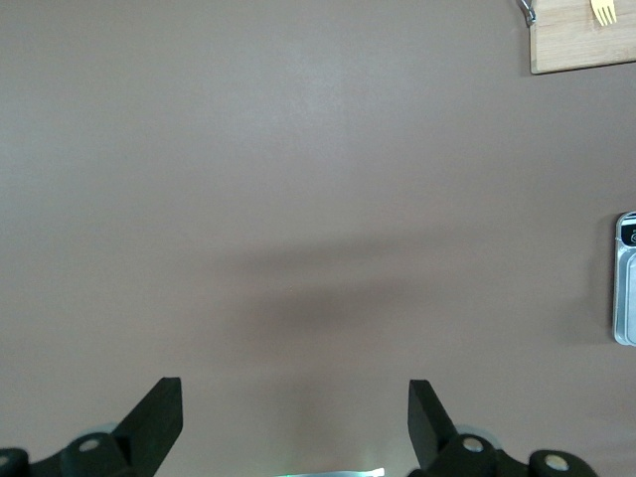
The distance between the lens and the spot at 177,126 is 0.533 metres.
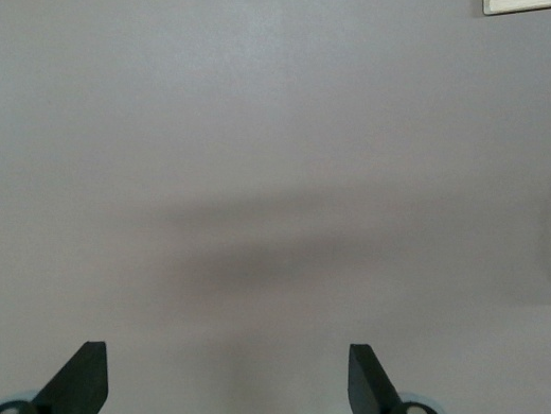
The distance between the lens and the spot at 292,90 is 0.532 metres.
